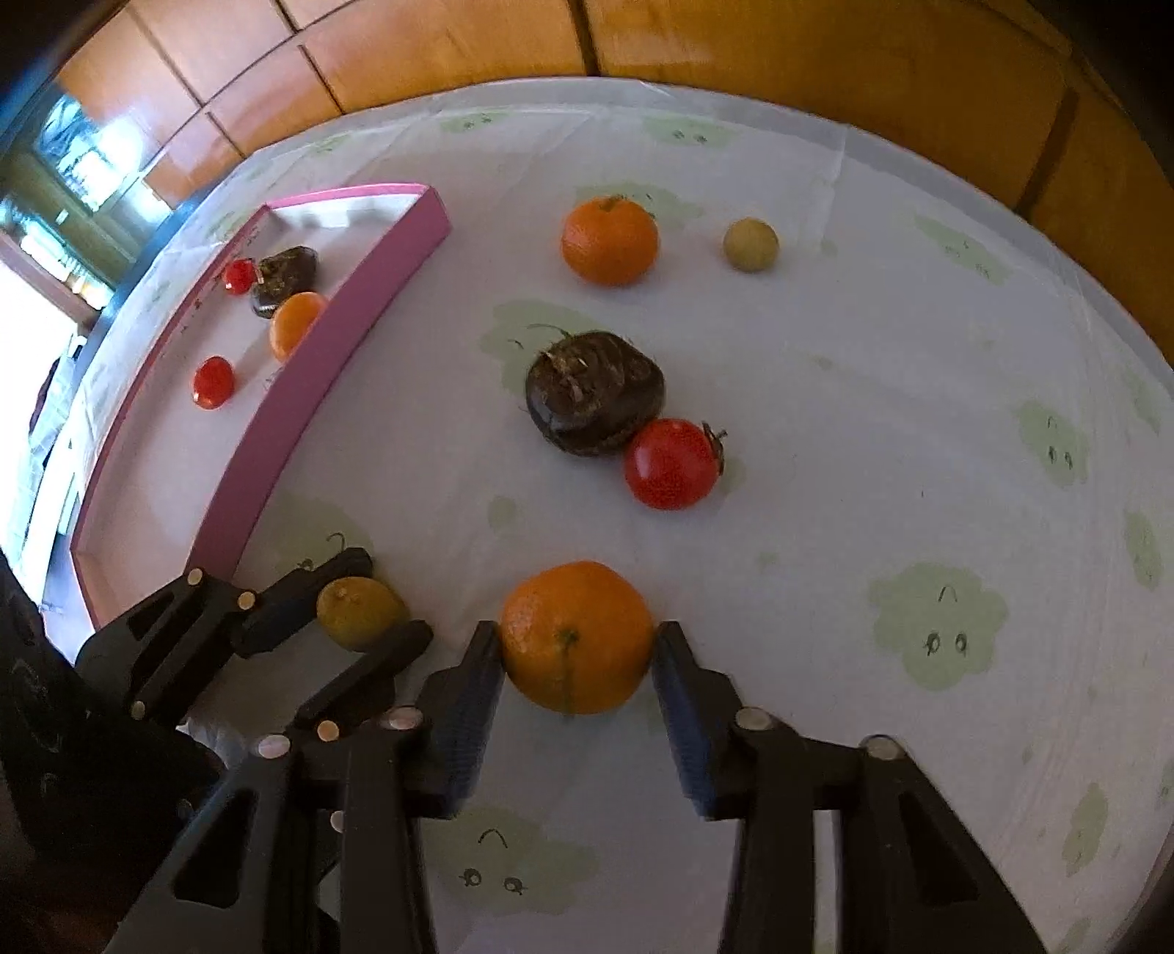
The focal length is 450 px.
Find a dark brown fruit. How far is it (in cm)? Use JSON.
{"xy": [595, 391], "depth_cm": 13.3}
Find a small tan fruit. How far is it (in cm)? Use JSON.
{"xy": [749, 244], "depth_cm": 15.2}
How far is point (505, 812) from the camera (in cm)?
12.1
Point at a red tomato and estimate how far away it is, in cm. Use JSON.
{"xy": [672, 464], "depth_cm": 12.7}
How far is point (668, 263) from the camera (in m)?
0.171
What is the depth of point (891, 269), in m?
0.154
